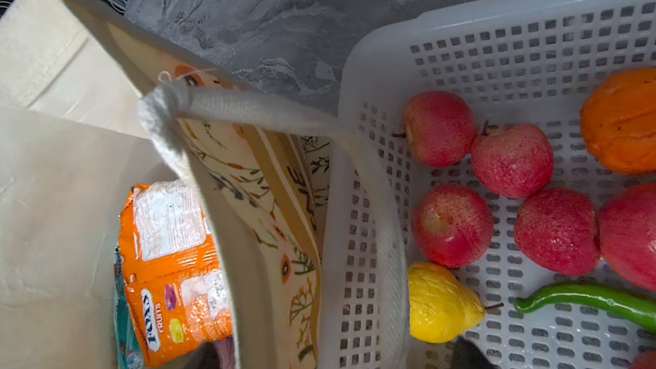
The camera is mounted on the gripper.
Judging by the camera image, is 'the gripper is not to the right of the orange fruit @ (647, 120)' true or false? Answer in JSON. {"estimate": "true"}
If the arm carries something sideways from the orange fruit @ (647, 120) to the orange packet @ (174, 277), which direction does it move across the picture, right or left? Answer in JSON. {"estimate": "left"}
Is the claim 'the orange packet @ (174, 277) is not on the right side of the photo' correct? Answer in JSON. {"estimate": "yes"}
